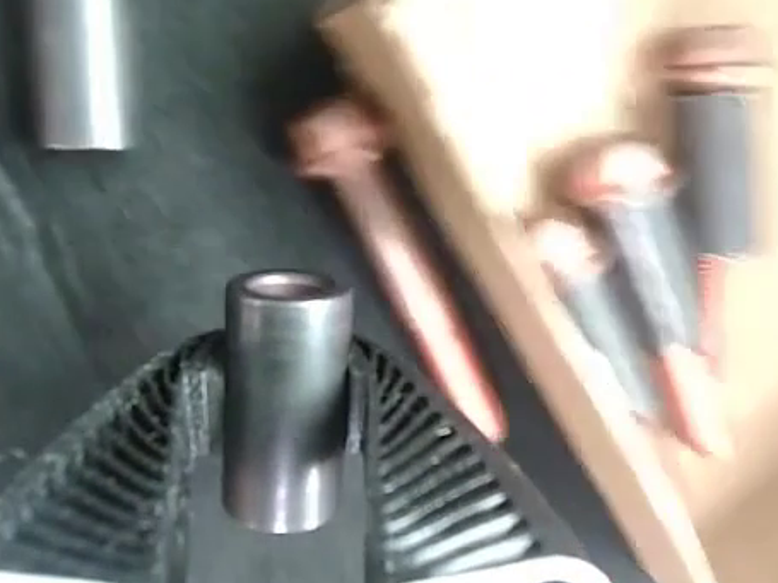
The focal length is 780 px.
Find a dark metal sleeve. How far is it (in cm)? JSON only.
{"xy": [291, 318], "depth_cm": 11.6}
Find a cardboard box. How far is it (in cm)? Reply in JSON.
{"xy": [496, 31], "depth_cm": 18.9}
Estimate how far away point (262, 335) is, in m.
0.117
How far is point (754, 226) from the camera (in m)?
0.208
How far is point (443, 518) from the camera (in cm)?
9.1
